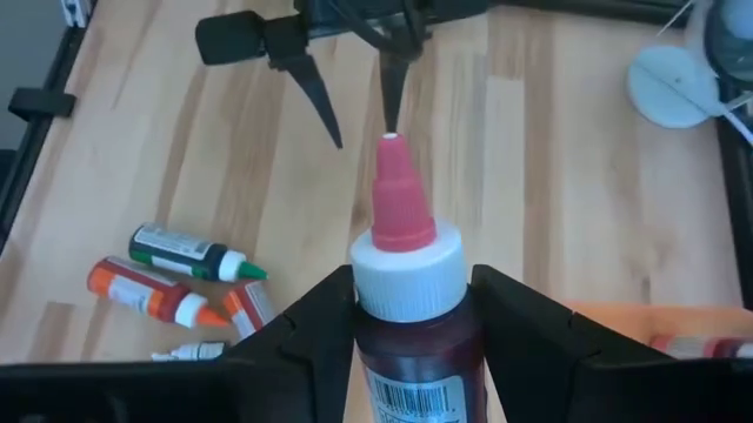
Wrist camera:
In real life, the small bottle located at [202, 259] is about 12.0 centimetres long.
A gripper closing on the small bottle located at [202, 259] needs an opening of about 3.1 centimetres.
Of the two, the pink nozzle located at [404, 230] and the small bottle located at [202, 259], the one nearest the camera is the pink nozzle.
